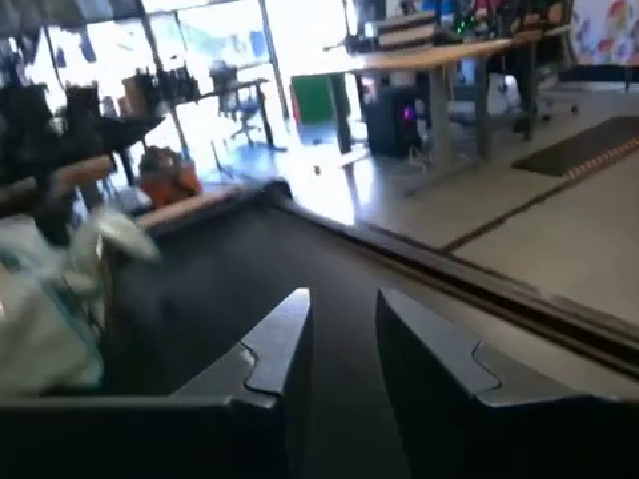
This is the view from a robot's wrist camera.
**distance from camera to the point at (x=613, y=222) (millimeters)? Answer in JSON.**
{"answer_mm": 2077}

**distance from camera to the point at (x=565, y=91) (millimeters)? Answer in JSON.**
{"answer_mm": 4578}

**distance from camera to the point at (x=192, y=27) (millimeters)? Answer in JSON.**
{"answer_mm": 4213}

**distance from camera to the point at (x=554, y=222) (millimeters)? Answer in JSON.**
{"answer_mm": 2199}

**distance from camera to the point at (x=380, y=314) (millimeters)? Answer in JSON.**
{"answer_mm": 107}

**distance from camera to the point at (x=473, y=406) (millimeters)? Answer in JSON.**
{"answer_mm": 60}

